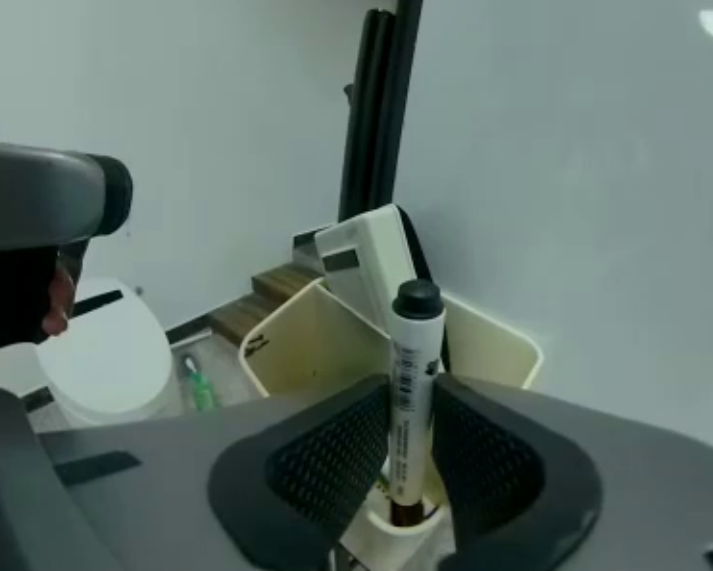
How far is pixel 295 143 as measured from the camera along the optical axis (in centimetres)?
174.0

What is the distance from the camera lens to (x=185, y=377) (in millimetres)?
1436

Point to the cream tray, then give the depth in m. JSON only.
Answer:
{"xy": [300, 343], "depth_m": 0.176}

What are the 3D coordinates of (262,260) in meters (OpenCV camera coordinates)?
(-0.613, -0.151, 1.888)

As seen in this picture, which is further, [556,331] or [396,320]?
[556,331]

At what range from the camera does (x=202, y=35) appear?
1011mm

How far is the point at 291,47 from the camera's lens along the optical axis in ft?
4.568

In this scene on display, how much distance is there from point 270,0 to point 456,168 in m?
1.860

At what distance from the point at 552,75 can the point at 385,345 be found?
153 mm

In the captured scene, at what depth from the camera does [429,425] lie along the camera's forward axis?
4.44 inches

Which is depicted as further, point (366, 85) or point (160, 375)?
point (160, 375)

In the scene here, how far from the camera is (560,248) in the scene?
11.3 cm

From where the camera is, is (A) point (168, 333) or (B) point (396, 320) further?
(A) point (168, 333)

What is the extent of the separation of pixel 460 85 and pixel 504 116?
0.108ft

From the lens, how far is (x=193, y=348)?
1.602 metres

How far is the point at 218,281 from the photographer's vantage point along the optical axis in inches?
65.61

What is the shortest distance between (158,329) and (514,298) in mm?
1085

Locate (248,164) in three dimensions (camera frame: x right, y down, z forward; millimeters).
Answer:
(-629, -661, 1540)

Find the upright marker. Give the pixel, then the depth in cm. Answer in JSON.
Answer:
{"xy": [412, 385], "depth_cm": 10.6}
